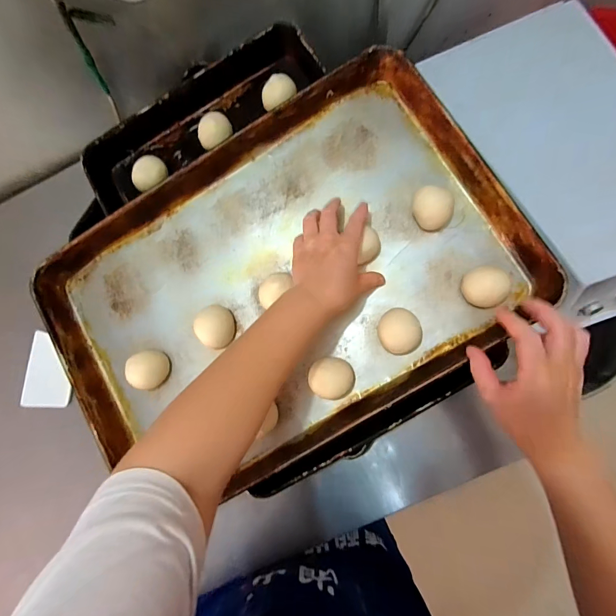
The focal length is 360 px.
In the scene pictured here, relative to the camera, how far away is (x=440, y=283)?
47.0 centimetres

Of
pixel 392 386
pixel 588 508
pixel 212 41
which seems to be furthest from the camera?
pixel 212 41

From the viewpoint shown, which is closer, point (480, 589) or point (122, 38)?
point (122, 38)

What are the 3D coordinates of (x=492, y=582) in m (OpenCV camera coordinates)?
(0.644, 0.957, 1.239)

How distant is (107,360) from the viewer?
526 millimetres

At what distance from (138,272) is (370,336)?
35.1cm

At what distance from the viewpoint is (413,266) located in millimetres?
479

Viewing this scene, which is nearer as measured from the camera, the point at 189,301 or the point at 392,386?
the point at 392,386

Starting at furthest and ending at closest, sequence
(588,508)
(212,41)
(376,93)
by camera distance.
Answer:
(212,41) → (376,93) → (588,508)

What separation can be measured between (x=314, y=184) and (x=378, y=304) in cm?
19.4

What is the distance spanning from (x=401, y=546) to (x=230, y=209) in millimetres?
1477

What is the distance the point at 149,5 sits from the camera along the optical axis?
20.04 inches

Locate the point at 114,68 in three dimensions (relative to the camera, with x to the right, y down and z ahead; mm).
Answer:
(-301, -373, 552)

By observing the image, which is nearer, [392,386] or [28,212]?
[392,386]

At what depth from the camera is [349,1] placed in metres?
0.629

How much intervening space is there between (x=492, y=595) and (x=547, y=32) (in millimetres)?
1614

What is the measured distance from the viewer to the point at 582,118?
1.875 feet

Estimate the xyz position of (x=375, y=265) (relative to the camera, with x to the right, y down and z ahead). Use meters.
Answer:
(0.092, -0.058, 0.485)

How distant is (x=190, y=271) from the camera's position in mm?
515

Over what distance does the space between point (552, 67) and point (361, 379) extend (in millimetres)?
624

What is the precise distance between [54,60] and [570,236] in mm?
841

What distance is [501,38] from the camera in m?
0.650

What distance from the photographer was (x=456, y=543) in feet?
4.379
